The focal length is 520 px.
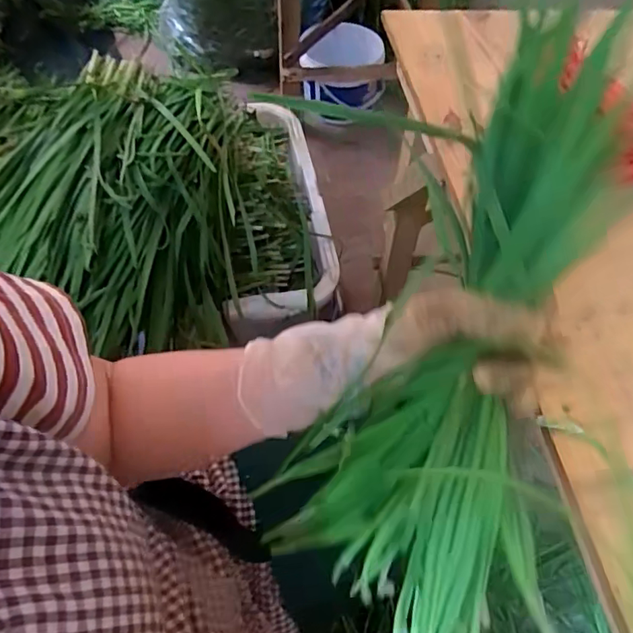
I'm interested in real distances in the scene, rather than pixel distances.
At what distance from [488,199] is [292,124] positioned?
76.6cm

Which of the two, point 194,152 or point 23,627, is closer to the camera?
point 23,627

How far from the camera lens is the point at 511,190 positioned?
26.7 centimetres

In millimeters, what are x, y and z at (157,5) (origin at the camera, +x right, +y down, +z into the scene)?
(-519, -1034, 1762)

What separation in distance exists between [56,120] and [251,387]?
0.558 meters

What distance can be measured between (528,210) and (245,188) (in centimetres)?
53.4

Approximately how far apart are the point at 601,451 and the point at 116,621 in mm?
340

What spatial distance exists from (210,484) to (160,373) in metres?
0.175

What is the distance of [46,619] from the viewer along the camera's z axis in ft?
0.709

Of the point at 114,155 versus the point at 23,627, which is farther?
the point at 114,155

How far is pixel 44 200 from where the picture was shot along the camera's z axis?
0.614 meters

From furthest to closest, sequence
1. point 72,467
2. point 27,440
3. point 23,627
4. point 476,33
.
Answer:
point 476,33, point 72,467, point 27,440, point 23,627

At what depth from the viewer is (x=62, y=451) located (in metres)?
0.267

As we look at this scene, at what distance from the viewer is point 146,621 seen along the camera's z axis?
259 millimetres

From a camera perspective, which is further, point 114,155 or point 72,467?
point 114,155

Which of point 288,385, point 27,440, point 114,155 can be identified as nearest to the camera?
point 27,440

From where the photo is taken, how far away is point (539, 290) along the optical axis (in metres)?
0.268

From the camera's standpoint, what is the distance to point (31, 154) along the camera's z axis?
66.0 cm

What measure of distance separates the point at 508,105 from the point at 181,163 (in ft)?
1.506

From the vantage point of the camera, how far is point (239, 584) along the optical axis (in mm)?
472

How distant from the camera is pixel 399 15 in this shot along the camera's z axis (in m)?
0.742

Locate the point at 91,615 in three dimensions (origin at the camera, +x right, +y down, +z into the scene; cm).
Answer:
(-9.6, 12.9, 23.2)

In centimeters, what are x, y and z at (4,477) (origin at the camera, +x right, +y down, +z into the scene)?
(-13.8, 7.2, 24.3)
